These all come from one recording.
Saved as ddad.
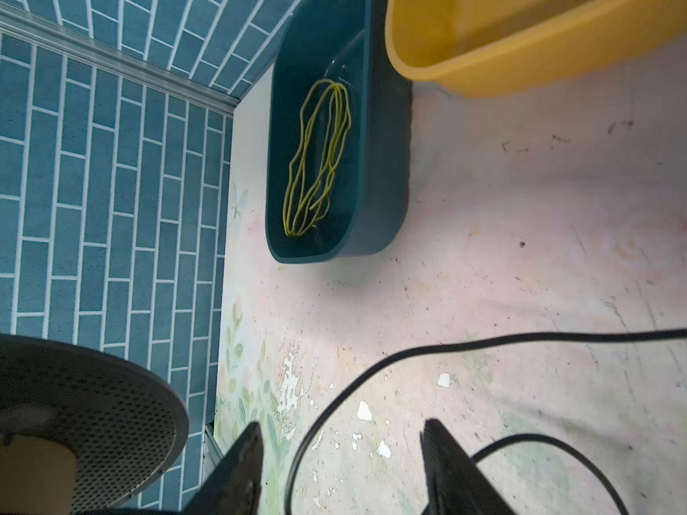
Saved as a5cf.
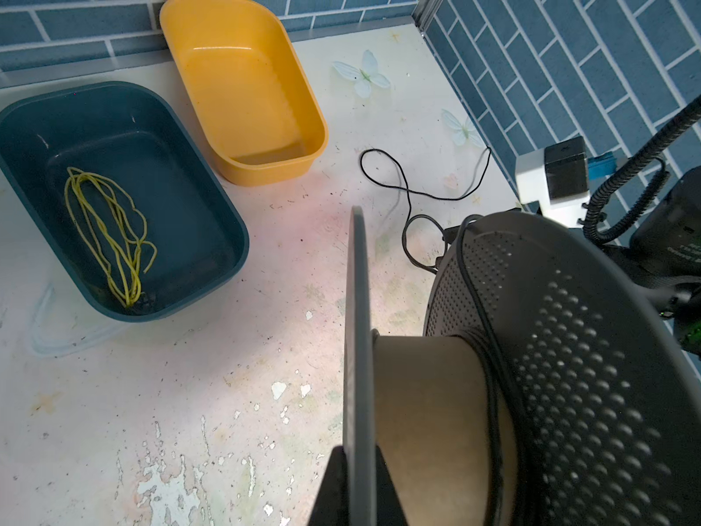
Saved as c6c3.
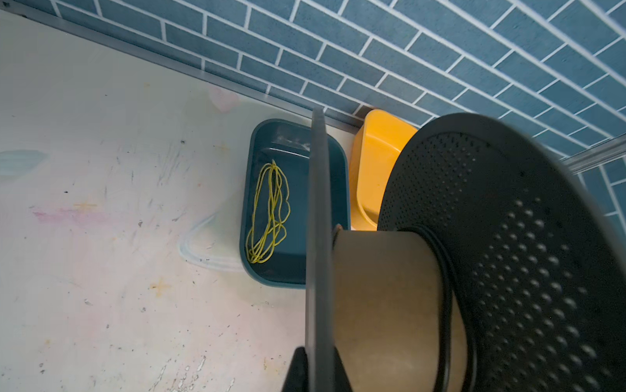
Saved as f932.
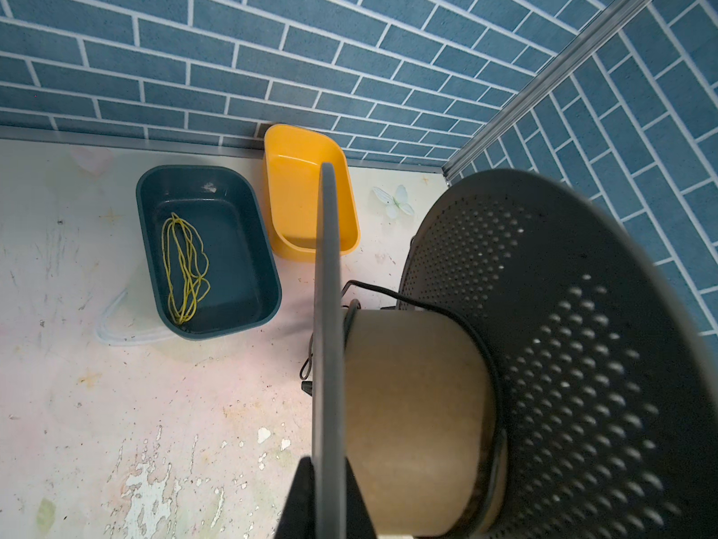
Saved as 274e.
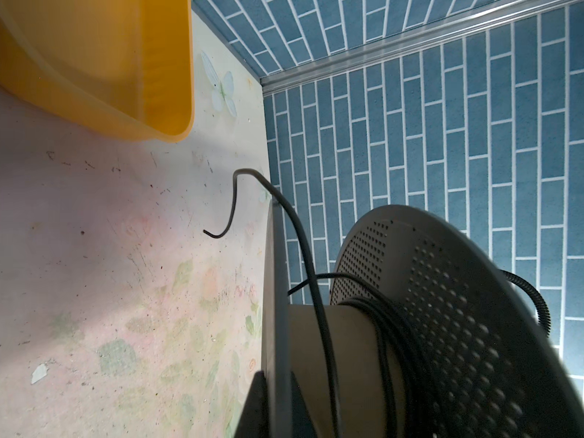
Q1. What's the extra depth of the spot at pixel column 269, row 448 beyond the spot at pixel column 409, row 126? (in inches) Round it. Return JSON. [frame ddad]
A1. {"result_in": 7}

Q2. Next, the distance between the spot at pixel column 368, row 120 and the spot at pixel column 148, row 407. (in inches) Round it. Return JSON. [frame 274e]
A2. {"result_in": 27}

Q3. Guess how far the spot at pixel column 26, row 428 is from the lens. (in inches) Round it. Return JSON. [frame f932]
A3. {"result_in": 11}

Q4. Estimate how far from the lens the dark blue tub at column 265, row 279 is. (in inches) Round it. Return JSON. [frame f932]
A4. {"result_in": 18}

